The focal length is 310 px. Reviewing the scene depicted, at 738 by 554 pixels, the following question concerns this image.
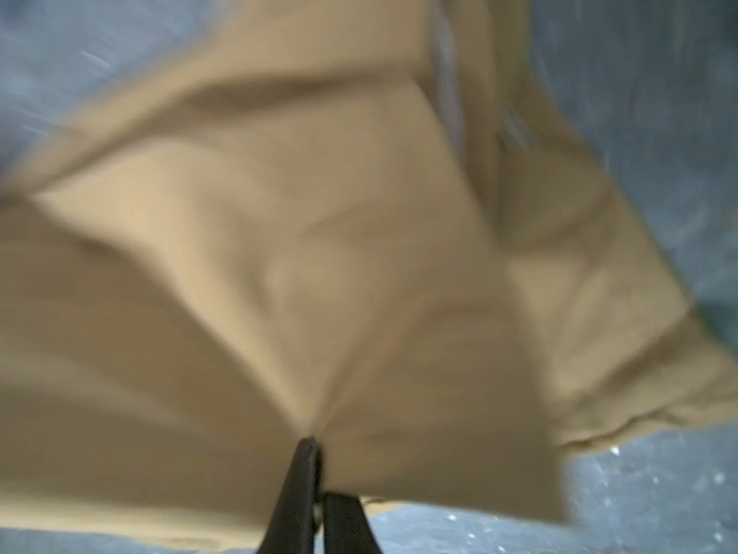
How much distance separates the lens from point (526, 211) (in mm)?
135

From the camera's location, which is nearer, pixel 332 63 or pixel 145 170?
pixel 332 63

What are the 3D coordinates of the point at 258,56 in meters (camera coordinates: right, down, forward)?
(-0.054, -0.099, 0.142)

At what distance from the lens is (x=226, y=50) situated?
0.147 metres

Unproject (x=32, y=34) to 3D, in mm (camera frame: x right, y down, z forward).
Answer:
(-241, -164, 187)

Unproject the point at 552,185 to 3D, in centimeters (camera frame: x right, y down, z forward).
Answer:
(7.0, -3.3, 13.4)

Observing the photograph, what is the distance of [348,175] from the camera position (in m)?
0.139

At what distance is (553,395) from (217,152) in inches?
7.34

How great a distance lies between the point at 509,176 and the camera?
0.136 meters

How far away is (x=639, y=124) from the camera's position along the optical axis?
0.421ft

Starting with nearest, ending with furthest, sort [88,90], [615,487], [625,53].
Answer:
[625,53] < [615,487] < [88,90]

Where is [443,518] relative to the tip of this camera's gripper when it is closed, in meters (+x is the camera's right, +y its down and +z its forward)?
(0.055, 0.073, 0.085)

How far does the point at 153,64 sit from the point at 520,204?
8.28 inches

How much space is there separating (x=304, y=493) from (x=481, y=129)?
134 mm

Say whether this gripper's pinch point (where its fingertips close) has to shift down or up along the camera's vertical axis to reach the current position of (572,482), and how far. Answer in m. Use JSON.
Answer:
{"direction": "down", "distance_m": 0.037}

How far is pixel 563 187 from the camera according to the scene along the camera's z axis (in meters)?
0.134

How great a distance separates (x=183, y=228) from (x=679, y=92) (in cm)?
21.1

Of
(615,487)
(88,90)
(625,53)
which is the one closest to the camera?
(625,53)

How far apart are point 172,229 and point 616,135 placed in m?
0.203

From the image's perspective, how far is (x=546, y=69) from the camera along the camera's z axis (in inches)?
5.14

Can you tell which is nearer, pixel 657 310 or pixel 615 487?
pixel 657 310

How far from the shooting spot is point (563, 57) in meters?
0.129

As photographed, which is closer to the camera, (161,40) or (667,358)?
(667,358)

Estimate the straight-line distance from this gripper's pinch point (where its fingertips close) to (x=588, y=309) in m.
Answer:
0.116

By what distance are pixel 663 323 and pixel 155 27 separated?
0.277 metres

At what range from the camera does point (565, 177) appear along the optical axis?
0.133 meters

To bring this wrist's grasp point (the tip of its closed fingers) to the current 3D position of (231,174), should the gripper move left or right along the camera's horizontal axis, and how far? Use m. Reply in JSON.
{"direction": "left", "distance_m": 0.053}
